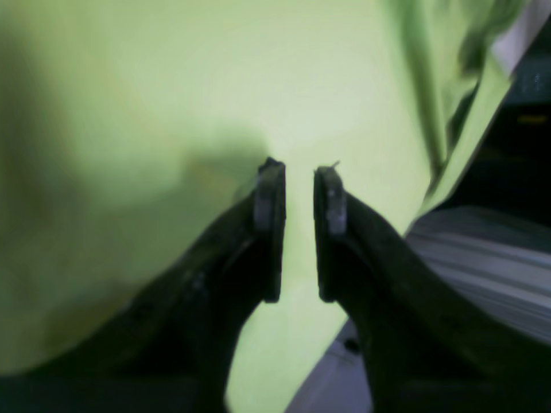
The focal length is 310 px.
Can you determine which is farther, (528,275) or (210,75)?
(528,275)

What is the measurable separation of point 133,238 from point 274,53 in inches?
3.96

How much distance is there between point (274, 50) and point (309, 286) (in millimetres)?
127

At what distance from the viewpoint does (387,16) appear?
7.35 inches

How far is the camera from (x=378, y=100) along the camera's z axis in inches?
7.54

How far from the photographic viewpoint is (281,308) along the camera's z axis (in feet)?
0.567

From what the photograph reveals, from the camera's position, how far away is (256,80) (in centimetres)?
14.2

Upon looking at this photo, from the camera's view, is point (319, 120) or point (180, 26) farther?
point (319, 120)

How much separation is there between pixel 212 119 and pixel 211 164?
19 mm

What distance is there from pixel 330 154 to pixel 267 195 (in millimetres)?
91

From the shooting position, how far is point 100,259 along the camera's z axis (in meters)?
0.116

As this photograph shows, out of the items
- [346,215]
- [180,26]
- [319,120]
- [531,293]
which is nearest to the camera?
[346,215]

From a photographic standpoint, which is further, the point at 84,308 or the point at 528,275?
the point at 528,275

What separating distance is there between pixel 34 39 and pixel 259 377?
171 millimetres

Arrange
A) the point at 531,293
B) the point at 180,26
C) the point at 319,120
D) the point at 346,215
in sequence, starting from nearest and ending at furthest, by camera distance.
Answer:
the point at 346,215
the point at 180,26
the point at 319,120
the point at 531,293

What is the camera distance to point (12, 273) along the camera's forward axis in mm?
102

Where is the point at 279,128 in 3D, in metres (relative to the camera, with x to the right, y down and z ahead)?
(0.002, -0.038, 0.153)

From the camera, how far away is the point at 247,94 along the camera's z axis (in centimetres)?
14.0

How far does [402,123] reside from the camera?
21.2cm

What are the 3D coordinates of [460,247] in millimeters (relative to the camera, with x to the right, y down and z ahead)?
(212, 47, 339)

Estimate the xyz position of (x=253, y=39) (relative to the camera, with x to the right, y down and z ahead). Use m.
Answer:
(-0.009, -0.073, 0.138)

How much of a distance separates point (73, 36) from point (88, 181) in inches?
1.76

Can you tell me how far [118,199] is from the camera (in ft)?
0.381
